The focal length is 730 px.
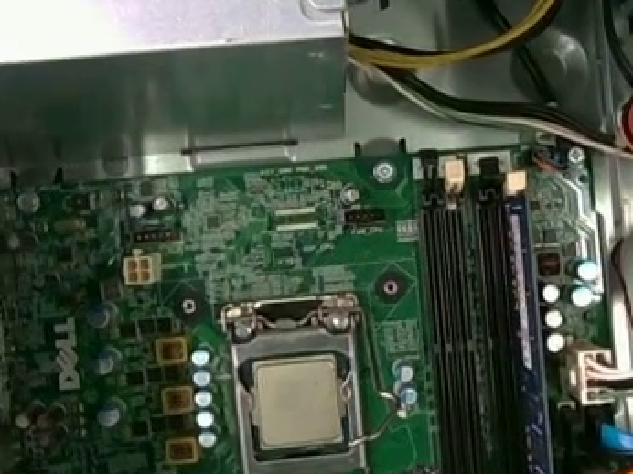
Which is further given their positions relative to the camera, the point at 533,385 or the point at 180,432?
the point at 180,432

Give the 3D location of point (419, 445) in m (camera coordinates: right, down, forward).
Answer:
(0.039, 0.078, 0.268)

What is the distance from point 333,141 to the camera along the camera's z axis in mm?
277

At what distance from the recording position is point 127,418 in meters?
0.272

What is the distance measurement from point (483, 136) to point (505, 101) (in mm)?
17

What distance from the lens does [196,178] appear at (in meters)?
0.270

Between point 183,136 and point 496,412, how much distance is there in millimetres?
148

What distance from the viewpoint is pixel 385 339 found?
268 mm

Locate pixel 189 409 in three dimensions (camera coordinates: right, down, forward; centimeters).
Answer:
(-4.5, 6.1, 26.3)

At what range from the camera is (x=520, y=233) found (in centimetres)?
24.3

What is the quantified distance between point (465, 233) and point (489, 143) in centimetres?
3.8

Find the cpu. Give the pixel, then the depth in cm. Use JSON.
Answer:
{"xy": [299, 405], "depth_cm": 26.3}

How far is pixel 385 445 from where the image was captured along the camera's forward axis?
26.8 cm

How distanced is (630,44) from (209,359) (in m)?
0.198

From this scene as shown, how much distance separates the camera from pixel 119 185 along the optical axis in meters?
0.270

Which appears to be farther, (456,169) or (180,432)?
(180,432)

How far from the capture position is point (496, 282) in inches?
10.33
